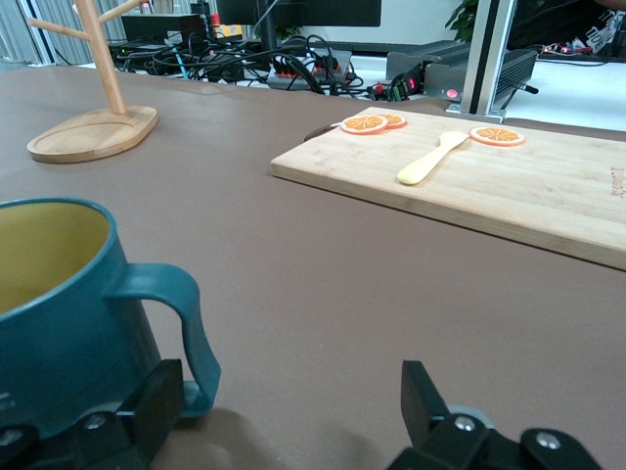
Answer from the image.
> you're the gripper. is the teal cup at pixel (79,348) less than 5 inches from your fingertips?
yes
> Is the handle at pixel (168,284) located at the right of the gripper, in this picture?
no
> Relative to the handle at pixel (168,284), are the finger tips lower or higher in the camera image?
lower
